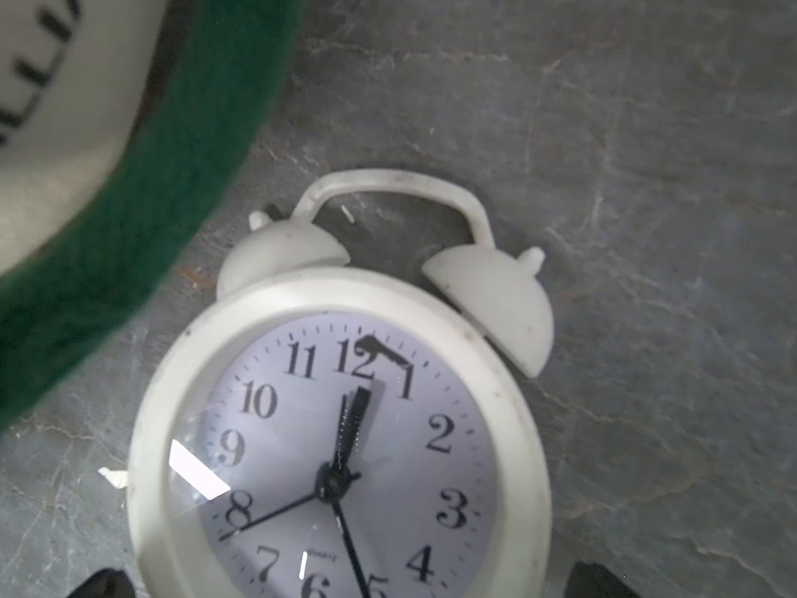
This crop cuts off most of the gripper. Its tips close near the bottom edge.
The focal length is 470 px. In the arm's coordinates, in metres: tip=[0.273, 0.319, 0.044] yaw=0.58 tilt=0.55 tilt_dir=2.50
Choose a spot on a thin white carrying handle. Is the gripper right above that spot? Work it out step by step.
Thin white carrying handle: pixel (370, 180)
Where the gripper would land: (353, 587)
Error right in the picture ~ -0.002 m
Error up in the picture ~ 0.088 m
Picture right, in the arm's axes = (cos(yaw), sin(yaw)) = (cos(0.58), sin(0.58)) = (0.836, 0.548)
Picture up, in the arm's axes = (-sin(yaw), cos(yaw)) = (-0.548, 0.836)
Move = error right * picture right + error up * picture up = -0.002 * (0.836, 0.548) + 0.088 * (-0.548, 0.836) = (-0.050, 0.072) m
Target = tip + move = (0.273, 0.319) + (-0.050, 0.072) = (0.223, 0.391) m
Distance to move = sqrt((-0.050)**2 + 0.072**2) = 0.088 m
Lined up (within 0.02 m)? 0.088 >= 0.02, so no
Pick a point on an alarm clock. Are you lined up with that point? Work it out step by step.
Alarm clock: pixel (342, 501)
Where the gripper would land: (353, 587)
Error right in the picture ~ -0.003 m
Error up in the picture ~ 0.016 m
Picture right, in the arm's axes = (cos(yaw), sin(yaw)) = (cos(0.58), sin(0.58)) = (0.836, 0.548)
Picture up, in the arm's axes = (-sin(yaw), cos(yaw)) = (-0.548, 0.836)
Move = error right * picture right + error up * picture up = -0.003 * (0.836, 0.548) + 0.016 * (-0.548, 0.836) = (-0.011, 0.012) m
Target = tip + move = (0.273, 0.319) + (-0.011, 0.012) = (0.262, 0.331) m
Distance to move = sqrt((-0.011)**2 + 0.012**2) = 0.016 m
Lined up (within 0.02 m)? 0.016 < 0.02, so yes
